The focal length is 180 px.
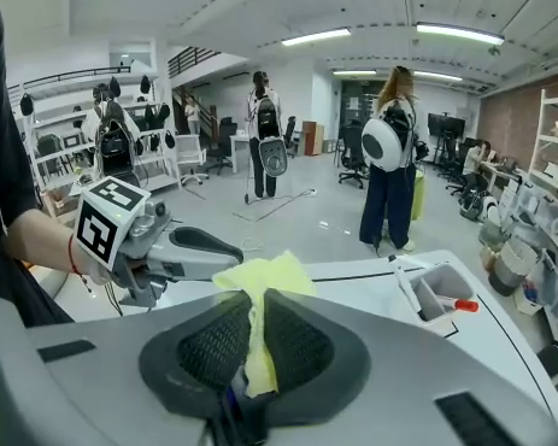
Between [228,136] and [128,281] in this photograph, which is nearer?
[128,281]

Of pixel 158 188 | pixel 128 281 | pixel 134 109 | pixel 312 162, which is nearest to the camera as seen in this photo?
pixel 128 281

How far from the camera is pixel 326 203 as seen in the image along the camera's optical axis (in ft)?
8.32

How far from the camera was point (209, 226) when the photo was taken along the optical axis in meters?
1.98

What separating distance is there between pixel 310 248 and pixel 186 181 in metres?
2.68

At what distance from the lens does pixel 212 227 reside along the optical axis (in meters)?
1.97

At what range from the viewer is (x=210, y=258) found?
189mm

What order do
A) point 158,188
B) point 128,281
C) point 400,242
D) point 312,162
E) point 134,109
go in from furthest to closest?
point 312,162, point 158,188, point 134,109, point 400,242, point 128,281

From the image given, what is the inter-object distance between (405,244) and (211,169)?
3738 millimetres

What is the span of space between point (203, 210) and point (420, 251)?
256.9cm

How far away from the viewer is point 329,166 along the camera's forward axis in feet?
13.47

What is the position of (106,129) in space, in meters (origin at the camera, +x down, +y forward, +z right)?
(-0.674, 0.903, -1.284)

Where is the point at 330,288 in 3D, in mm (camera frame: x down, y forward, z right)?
(136, 370, 108)

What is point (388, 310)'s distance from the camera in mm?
319

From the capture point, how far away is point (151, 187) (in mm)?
2534

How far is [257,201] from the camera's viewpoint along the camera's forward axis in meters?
2.52

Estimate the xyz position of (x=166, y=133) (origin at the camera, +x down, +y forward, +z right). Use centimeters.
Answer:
(-137.6, 229.6, -173.1)

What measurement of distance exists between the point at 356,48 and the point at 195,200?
4.83 metres

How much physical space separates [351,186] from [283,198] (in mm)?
1348

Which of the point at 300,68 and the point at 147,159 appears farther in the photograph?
the point at 300,68

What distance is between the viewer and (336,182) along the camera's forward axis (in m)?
3.24

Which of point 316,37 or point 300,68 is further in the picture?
point 300,68

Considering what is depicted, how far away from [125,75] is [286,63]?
166.30 inches
